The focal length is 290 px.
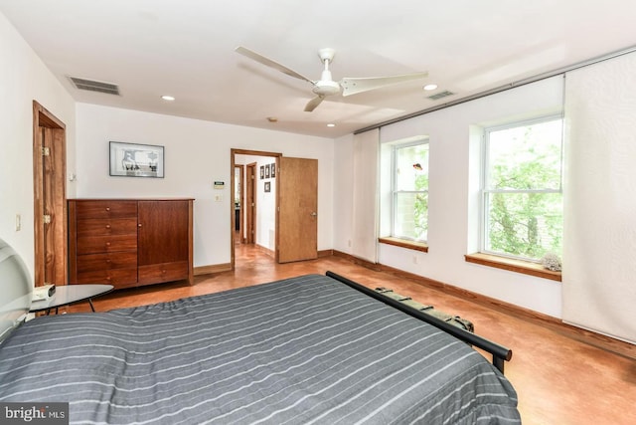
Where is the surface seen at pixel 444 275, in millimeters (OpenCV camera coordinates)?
(1706, 843, 3939)

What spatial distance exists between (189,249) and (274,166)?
2544 millimetres

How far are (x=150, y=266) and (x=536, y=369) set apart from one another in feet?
13.5

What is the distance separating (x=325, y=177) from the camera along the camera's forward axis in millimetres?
6035

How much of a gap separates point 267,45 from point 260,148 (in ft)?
9.78

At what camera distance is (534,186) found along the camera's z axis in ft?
10.5

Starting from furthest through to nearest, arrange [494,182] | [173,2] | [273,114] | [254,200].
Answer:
[254,200]
[273,114]
[494,182]
[173,2]

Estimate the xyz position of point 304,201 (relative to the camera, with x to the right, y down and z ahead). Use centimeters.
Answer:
(-27, -22, 579)

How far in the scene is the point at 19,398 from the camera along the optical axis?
885mm

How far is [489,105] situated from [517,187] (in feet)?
3.28

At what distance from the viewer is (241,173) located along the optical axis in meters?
7.74

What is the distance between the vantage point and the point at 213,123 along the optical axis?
473 cm

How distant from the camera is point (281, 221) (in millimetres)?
5562

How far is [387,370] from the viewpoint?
116 cm

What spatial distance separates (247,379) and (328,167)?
5.21 m

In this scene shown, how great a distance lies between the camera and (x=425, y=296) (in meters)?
3.75

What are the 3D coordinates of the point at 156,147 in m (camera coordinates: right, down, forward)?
(-2.38, -0.95, 4.31)

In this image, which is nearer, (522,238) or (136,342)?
(136,342)

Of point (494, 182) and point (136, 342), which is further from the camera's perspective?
point (494, 182)

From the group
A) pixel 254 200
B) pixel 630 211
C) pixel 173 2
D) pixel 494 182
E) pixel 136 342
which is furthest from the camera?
pixel 254 200

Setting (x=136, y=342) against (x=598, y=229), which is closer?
(x=136, y=342)

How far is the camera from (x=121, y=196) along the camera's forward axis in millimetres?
4133

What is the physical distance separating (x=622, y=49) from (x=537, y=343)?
2525mm
